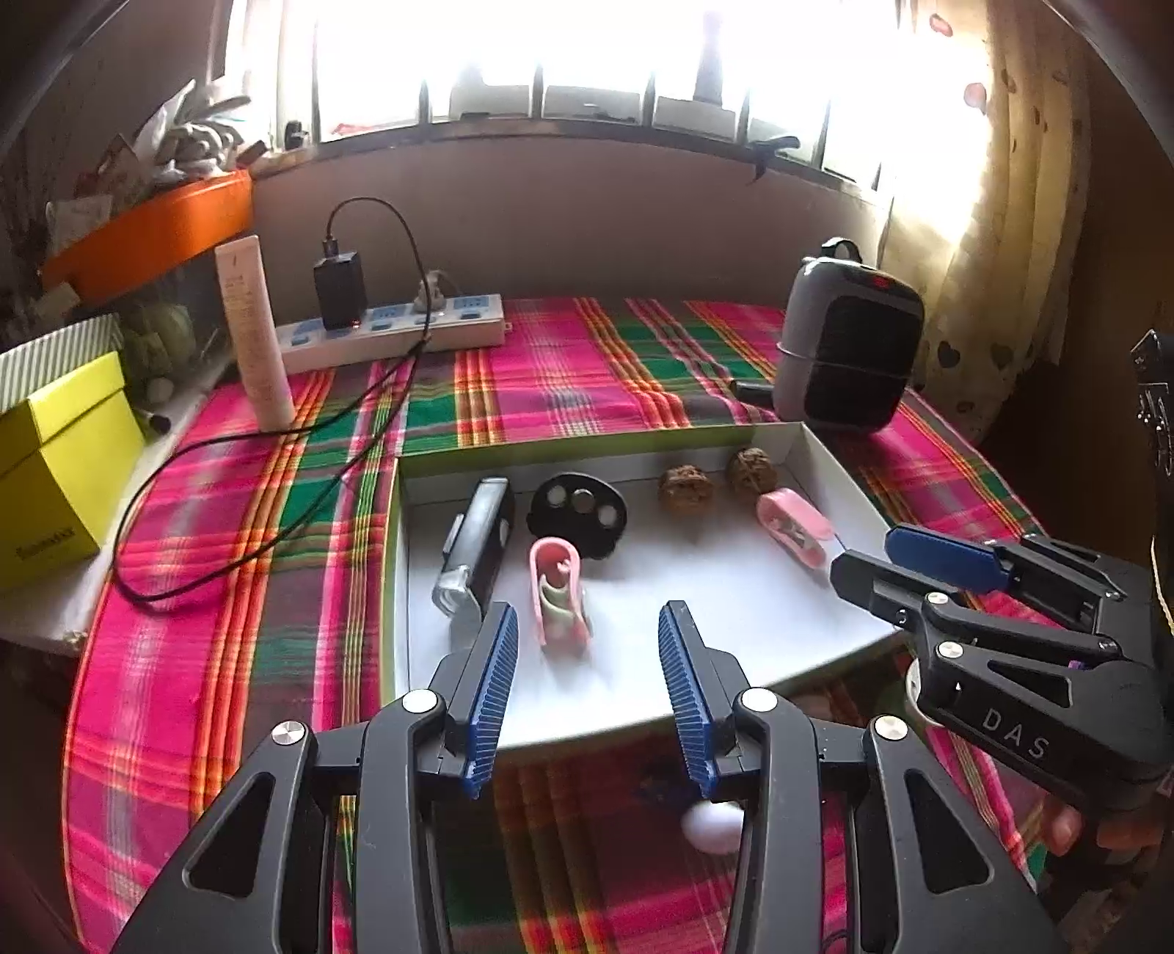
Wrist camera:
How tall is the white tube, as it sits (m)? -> It stands 0.135 meters high.
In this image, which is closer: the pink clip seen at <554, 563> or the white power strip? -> The pink clip is closest.
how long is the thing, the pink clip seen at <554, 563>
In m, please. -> About 0.045 meters.
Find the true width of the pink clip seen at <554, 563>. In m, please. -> Maybe 0.022 meters.
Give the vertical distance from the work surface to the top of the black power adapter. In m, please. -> Its top is 0.093 meters up.
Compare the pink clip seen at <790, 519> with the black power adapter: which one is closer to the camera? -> The pink clip, by the look of it.
